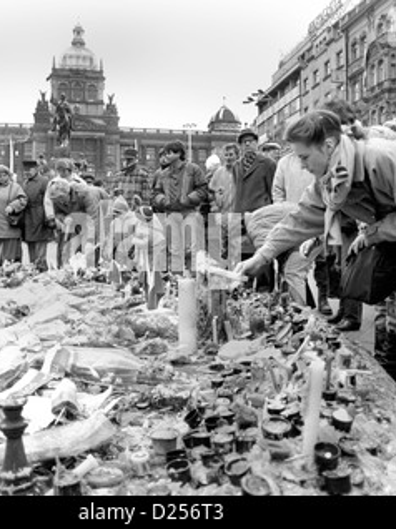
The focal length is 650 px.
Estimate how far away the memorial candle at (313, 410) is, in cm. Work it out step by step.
Edges: (318, 355), (307, 465)
True size ≈ 36.0 cm
Apparent size = sqrt((318 - 307)^2 + (465 - 355)^2) = 111 px
Distance from the camera = focal length * true size / apparent size = 650 * 36.0 / 111 = 210.8 cm
